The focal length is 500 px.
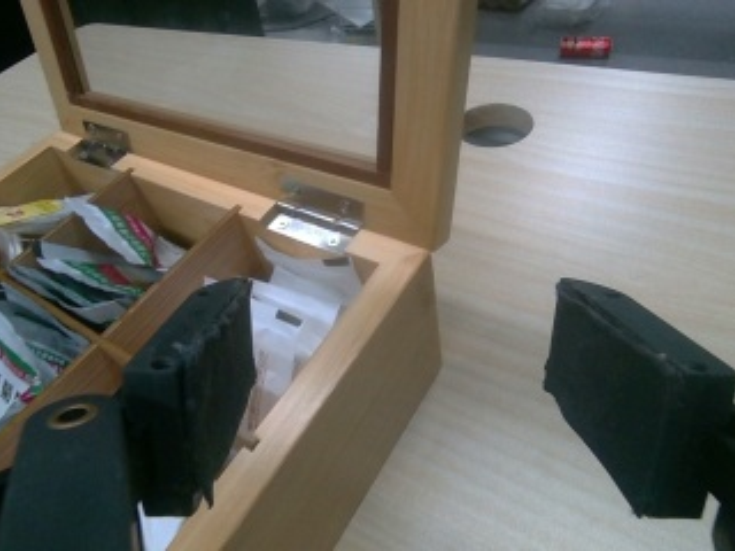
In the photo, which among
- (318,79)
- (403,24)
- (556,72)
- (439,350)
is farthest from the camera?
(556,72)

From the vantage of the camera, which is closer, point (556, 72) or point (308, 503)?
point (308, 503)

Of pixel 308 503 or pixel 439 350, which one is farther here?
pixel 439 350

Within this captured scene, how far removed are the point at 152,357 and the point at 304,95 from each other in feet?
0.45

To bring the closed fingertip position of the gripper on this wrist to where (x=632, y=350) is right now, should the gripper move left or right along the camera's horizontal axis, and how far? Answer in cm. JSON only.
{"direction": "right", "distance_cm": 3.3}

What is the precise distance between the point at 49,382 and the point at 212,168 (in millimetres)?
101

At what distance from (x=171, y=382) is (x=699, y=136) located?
1.071 feet

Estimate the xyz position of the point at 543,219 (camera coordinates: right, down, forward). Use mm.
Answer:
(93, -30, 268)

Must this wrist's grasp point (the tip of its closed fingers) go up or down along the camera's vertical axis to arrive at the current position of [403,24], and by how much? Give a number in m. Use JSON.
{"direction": "up", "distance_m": 0.075}

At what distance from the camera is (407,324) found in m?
0.17

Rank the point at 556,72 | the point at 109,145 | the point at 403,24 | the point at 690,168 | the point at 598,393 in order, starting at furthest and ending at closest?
the point at 556,72
the point at 690,168
the point at 109,145
the point at 403,24
the point at 598,393

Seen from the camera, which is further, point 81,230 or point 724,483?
point 81,230

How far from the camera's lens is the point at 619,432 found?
7.7cm

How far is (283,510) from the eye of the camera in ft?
0.45

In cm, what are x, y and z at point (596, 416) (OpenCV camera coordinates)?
(3.8, 2.3, 8.3)

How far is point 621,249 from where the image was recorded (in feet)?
0.81

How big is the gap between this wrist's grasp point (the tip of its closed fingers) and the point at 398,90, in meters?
0.07

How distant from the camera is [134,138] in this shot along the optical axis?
9.05 inches

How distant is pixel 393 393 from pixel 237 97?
0.13 metres

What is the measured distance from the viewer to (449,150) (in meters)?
0.15

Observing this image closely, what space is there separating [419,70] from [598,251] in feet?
0.50

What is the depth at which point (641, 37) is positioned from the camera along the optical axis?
148.9 cm

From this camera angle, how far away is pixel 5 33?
906 millimetres

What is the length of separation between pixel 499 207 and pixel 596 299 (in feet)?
0.65

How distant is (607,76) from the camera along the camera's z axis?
13.51 inches

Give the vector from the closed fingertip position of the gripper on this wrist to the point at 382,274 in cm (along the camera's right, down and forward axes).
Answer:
(-0.1, -0.7, 4.8)

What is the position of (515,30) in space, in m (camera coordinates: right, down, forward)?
(0.481, -0.797, 1.630)
